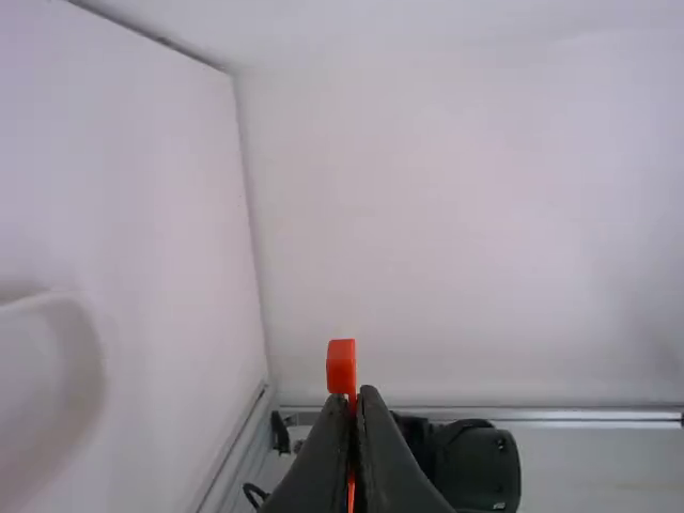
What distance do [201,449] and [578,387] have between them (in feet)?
2.689

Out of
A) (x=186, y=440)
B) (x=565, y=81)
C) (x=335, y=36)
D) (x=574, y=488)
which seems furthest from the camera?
(x=574, y=488)

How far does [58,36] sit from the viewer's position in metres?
0.413

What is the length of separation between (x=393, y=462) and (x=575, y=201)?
3.048 feet

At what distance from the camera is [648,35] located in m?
0.774

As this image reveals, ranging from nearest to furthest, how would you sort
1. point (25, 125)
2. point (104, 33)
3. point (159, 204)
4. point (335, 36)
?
1. point (25, 125)
2. point (104, 33)
3. point (159, 204)
4. point (335, 36)

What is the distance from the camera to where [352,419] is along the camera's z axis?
83 mm

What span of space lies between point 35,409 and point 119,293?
6.12 inches

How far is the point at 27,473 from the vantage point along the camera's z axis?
32.7 cm

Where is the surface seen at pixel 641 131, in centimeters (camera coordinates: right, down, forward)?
(57.3, -25.4, 81.4)

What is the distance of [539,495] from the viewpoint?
0.927 metres

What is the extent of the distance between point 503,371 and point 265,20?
85.3 centimetres

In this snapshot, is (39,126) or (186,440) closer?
(39,126)

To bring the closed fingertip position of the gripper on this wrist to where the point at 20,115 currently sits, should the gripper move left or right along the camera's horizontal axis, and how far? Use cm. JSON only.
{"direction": "left", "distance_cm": 29.4}

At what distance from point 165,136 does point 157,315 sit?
25.7 centimetres

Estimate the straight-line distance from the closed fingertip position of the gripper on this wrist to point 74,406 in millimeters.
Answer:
401

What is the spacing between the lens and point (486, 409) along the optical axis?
97.0cm

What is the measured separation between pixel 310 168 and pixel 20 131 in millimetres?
584

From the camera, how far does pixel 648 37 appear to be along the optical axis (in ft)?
2.542

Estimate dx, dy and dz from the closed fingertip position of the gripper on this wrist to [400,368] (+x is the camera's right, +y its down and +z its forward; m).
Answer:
(0.116, 0.222, 0.900)

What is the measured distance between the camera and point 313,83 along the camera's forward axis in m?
0.860

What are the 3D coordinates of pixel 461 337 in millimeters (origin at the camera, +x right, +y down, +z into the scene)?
(252, 176, 958)

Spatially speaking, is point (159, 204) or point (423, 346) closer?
point (159, 204)

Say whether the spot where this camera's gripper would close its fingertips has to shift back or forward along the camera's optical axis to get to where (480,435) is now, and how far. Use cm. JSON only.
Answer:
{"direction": "forward", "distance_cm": 20.4}

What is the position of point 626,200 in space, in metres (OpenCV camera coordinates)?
(0.564, -0.123, 0.847)

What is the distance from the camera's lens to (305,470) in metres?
0.060
